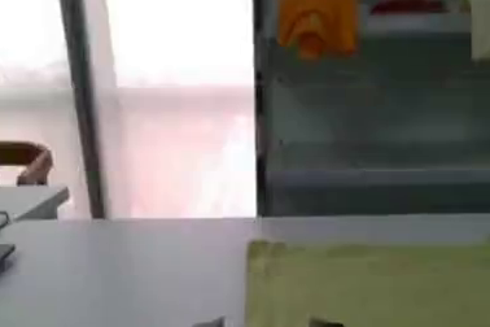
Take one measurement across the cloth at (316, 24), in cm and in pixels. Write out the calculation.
Real span ≈ 18.0 cm
Endpoints: (279, 24), (357, 24)
Span in the image = 357 - 279 = 78 px
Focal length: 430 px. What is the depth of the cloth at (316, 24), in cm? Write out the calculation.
Depth = focal length * real span / span in the image = 430 * 18.0 / 78 = 99.2 cm
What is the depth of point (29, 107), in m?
1.716
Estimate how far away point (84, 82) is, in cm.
165.2
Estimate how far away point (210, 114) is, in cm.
165.3
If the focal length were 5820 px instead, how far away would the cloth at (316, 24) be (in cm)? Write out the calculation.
Depth = focal length * real span / span in the image = 5820 * 18.0 / 78 = 1343.1 cm
